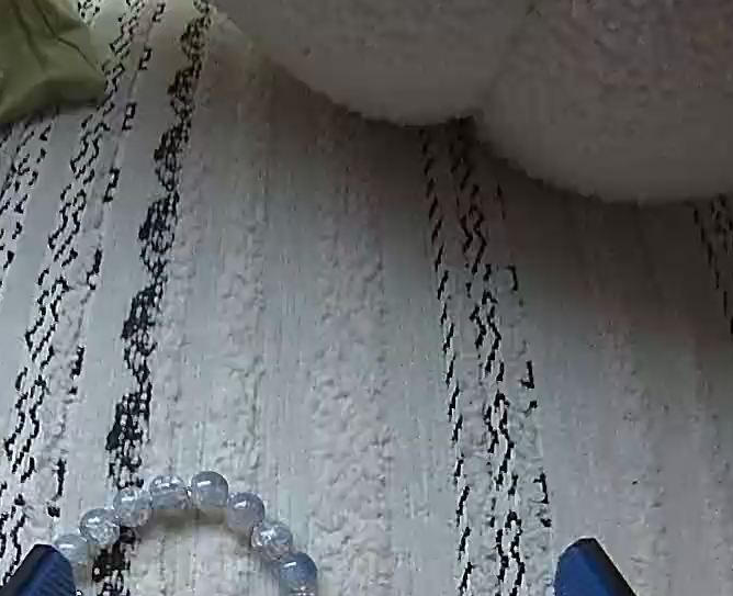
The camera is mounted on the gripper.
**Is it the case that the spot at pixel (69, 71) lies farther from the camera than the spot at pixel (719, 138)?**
Yep

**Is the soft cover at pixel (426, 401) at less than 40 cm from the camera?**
Yep

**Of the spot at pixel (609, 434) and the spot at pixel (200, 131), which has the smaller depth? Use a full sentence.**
For the spot at pixel (609, 434) versus the spot at pixel (200, 131), closer to the camera is the spot at pixel (609, 434).

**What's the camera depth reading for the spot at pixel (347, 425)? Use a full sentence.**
Relative to the camera, the spot at pixel (347, 425) sits at a depth of 17.4 cm.

